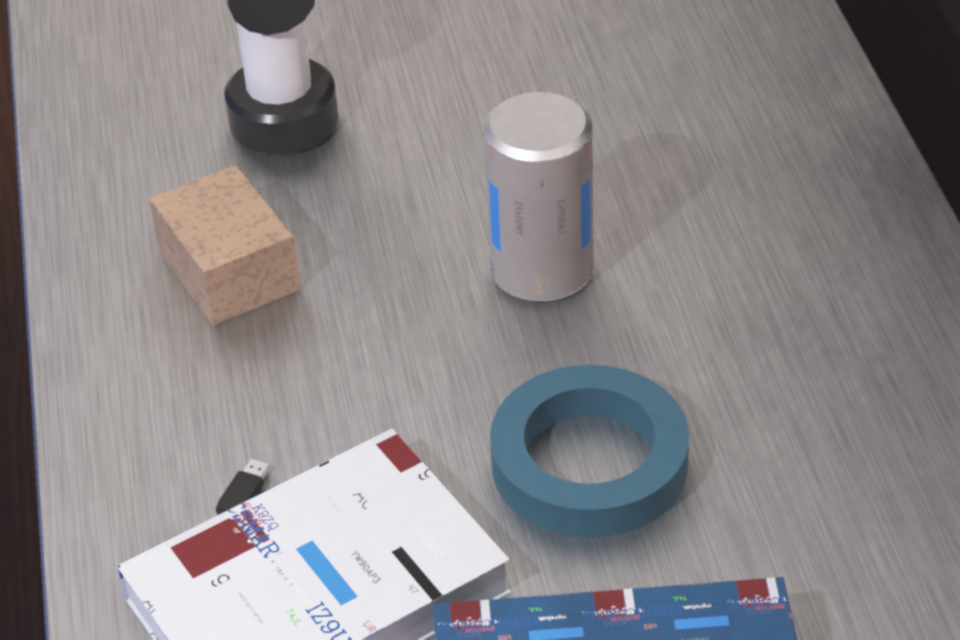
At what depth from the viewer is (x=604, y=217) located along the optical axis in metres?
1.406

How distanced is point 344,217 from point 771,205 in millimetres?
283

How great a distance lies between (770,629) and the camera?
1.110 meters

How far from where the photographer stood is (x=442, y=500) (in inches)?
46.94

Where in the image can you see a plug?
[243, 486]

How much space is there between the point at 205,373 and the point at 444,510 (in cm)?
21.0

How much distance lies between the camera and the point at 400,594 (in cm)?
114.5

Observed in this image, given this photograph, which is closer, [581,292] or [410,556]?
[410,556]

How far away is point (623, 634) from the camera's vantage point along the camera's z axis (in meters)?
1.112

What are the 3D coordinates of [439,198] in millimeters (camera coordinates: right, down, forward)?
(-27, -81, 1427)

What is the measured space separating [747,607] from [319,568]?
23.2 cm

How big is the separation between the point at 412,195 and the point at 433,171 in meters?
0.028

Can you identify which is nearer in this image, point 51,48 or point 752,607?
point 752,607

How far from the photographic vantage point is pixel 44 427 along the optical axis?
1286 millimetres

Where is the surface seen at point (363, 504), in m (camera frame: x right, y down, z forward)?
(-0.065, 0.103, 1.193)

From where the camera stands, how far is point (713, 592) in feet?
3.707

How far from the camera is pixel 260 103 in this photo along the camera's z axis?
1453 mm

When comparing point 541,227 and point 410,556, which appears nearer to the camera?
point 410,556
